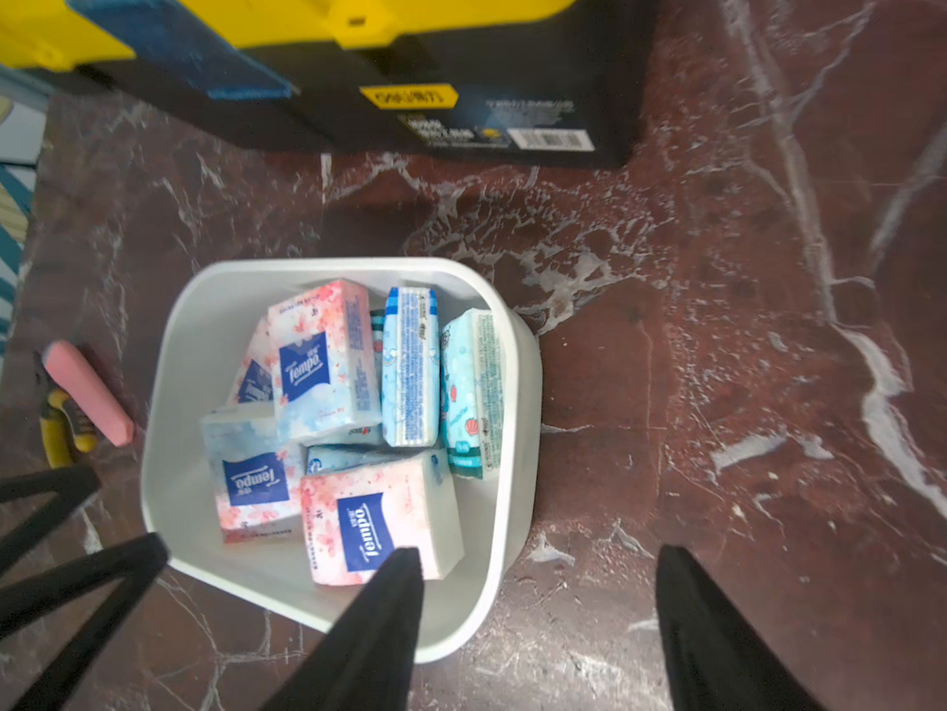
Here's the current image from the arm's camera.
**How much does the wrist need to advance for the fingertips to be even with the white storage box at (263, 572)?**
roughly 8.5cm

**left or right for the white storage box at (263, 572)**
left

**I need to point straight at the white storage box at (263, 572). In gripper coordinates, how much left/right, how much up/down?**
left 14.8cm, down 12.5cm

